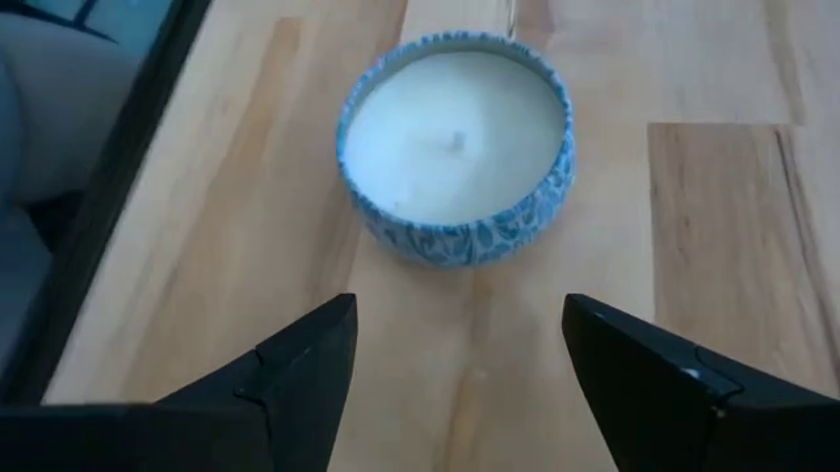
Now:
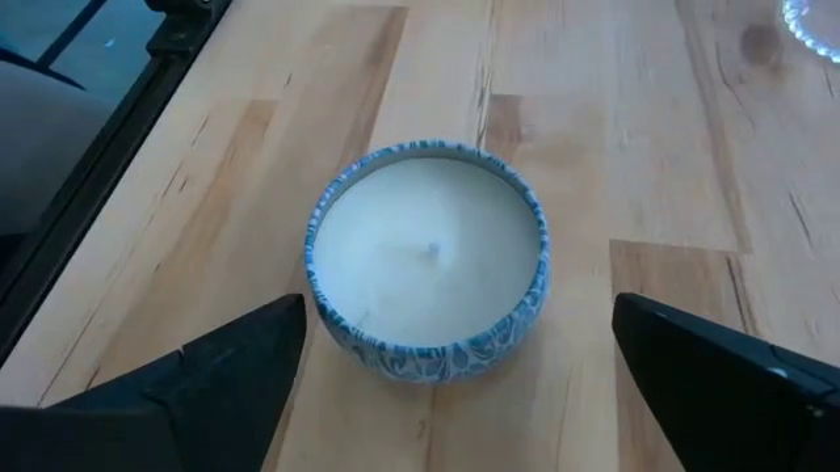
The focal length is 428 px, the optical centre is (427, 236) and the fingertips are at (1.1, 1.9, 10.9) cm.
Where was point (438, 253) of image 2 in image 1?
[464, 142]
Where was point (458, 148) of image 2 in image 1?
[482, 37]
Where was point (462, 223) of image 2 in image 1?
[488, 112]
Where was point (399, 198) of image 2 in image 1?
[426, 93]
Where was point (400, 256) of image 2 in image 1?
[428, 147]
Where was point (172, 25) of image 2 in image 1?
out of view
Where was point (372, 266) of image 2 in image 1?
[401, 159]
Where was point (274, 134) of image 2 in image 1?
[305, 49]
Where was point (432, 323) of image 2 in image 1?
[459, 207]
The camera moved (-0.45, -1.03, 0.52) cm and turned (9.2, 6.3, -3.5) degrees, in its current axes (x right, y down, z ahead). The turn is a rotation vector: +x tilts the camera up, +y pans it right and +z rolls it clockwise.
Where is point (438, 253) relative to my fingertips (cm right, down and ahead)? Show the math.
Same point in image 1: (464, 142)
Lens distortion: small
Corrected for the turn = (464, 142) rotated by (-9.2, -6.3, 3.5) degrees = (420, 213)
Shift in y = 213 − 253 = -40 px
Pixels from centre = 213 − 236 = -23 px
Depth = (focal length × move down − pixels from centre × move ahead) / shift = (428 × (-1.03) − (-23) × 0.52) / (-40) = (-440.84 − (-11.96)) / (-40) = -428.88 / (-40) = 10.7 cm
Right of the camera = (x − centre x) × depth / focal length = (438 − 427) × 10.7 / 428 = 0.3 cm
Down from the camera = (y − centre y) × depth / focal length = (253 − 236) × 10.7 / 428 = 0.4 cm
From the fingertips = (right, down, depth) − fingertips = (0.3, 0.4, 10.7) − (1.1, 1.9, 10.9) = (-0.8, -1.5, -0.2) cm
Would closing now pinch that exact spot? maybe
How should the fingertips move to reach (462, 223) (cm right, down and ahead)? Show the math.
Same point in image 1: (488, 112)
Lens distortion: small
Corrected for the turn = (488, 112) rotated by (-9.2, -6.3, 3.5) degrees = (444, 187)
Shift in y = 187 − 223 = -36 px
Pixels from centre = 187 − 236 = -49 px
Depth = (focal length × move down − pixels from centre × move ahead) / shift = (428 × (-1.03) − (-49) × 0.52) / (-36) = (-440.84 − (-25.48)) / (-36) = -415.36 / (-36) = 11.5 cm
Right of the camera = (x − centre x) × depth / focal length = (462 − 427) × 11.5 / 428 = 0.9 cm
Down from the camera = (y − centre y) × depth / focal length = (223 − 236) × 11.5 / 428 = -0.3 cm
From the fingertips = (right, down, depth) − fingertips = (0.9, -0.3, 11.5) − (1.1, 1.9, 10.9) = (-0.2, -2.2, 0.6) cm
Would closing now pinch that exact spot? no
